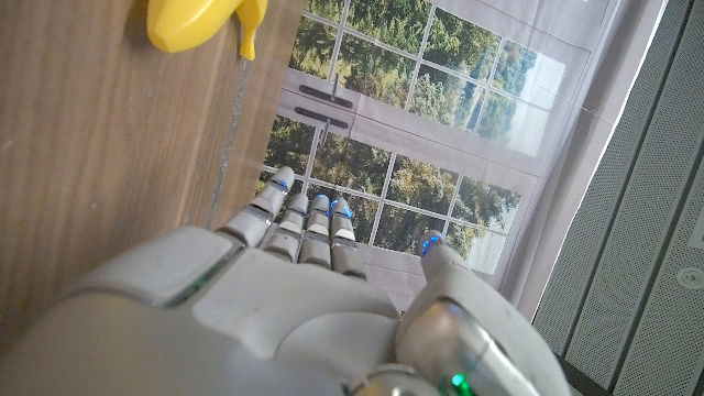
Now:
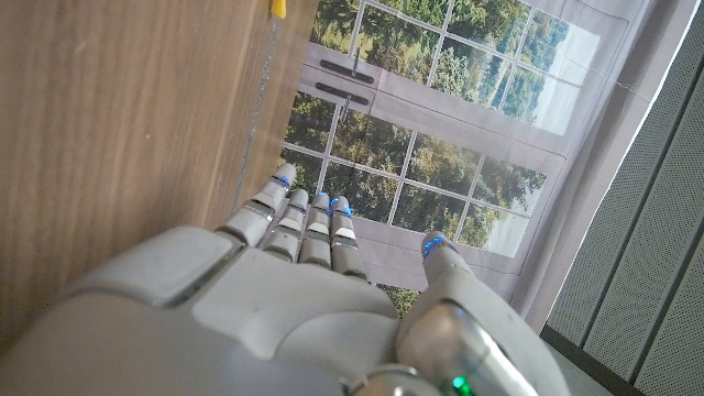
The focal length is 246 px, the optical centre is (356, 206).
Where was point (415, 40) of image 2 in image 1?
[392, 66]
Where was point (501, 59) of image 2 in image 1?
[474, 85]
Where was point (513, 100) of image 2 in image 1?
[487, 123]
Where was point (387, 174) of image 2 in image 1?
[367, 195]
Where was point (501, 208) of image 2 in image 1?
[479, 226]
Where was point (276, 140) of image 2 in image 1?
[255, 163]
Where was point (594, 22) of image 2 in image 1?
[559, 52]
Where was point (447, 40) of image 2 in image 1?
[423, 66]
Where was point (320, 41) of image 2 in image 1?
[299, 67]
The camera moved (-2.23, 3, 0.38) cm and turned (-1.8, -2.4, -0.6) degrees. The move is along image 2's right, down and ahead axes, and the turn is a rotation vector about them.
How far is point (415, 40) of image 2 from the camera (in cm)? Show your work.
In image 1: (392, 66)
Lens distortion: small, but non-square pixels can throw off triangulation
Depth by eye: about 56.9 cm
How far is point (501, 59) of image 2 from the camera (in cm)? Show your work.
In image 1: (474, 85)
Lens distortion: small, but non-square pixels can throw off triangulation
Depth by eye: about 60.0 cm
